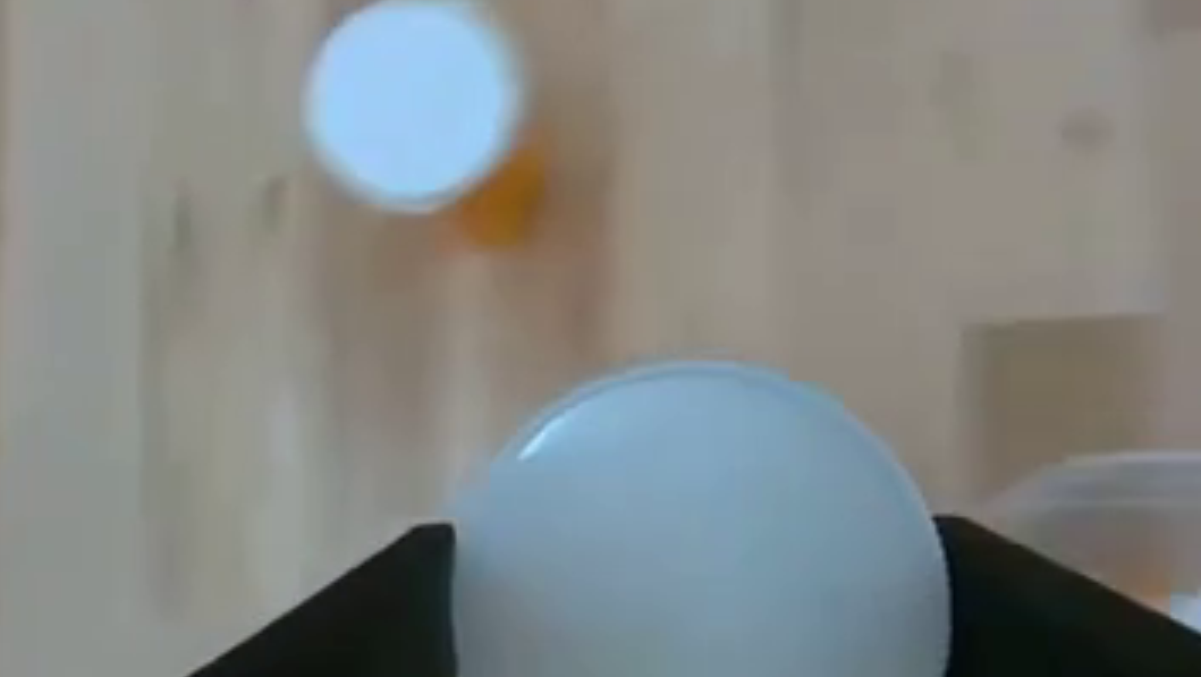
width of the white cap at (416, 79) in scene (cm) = 4.6
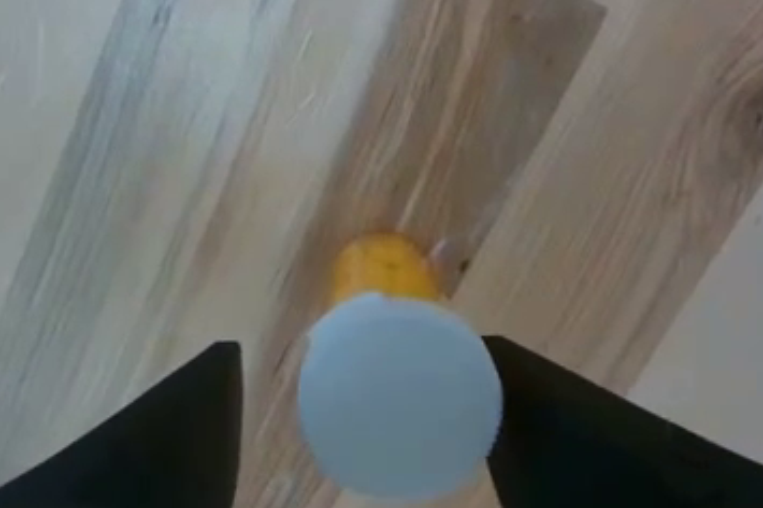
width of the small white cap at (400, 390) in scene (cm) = 2.6
